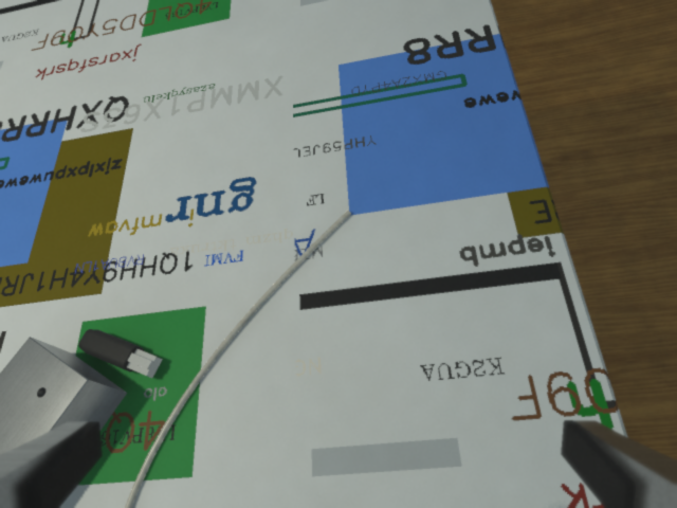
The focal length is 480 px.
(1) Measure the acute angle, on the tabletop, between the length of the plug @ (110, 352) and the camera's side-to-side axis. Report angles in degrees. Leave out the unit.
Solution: 22
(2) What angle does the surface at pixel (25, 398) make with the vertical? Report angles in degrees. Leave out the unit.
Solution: 90
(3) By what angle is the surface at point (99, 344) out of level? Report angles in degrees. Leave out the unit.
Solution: 0
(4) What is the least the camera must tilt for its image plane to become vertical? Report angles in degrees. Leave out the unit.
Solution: 61
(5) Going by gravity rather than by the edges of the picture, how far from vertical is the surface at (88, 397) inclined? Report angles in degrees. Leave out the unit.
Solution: 0
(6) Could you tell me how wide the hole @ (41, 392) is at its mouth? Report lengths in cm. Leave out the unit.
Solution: 0.5
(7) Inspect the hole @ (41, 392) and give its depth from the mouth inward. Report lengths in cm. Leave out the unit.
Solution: 0.5
